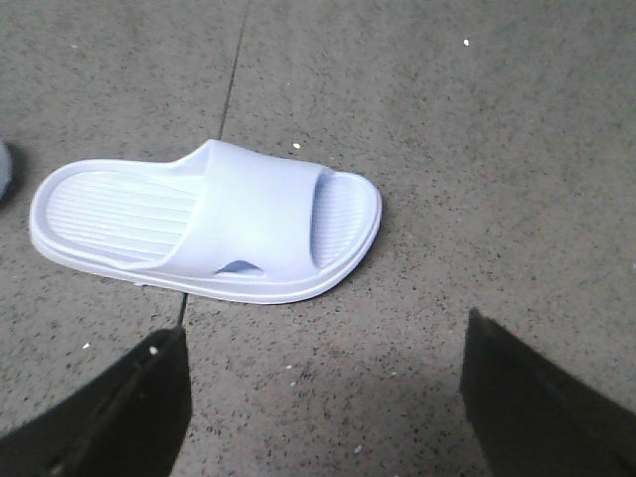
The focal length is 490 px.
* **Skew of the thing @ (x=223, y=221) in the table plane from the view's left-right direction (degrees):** 4
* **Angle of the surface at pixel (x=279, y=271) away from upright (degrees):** 41
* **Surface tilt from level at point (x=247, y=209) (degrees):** 21
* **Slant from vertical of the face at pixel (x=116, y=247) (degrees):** 86
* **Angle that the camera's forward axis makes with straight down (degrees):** 30
